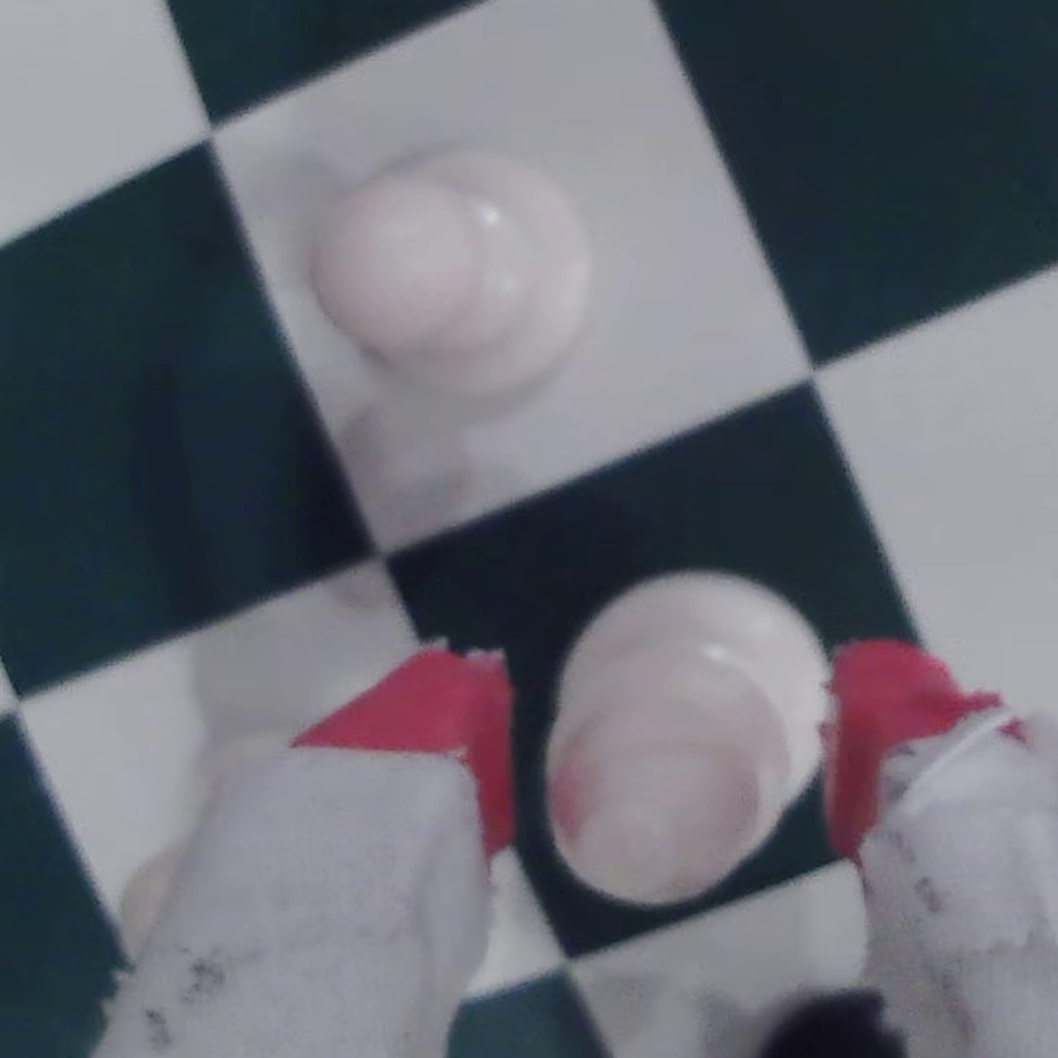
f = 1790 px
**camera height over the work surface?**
~5.5 inches

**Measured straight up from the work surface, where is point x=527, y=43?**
~0.0 inches

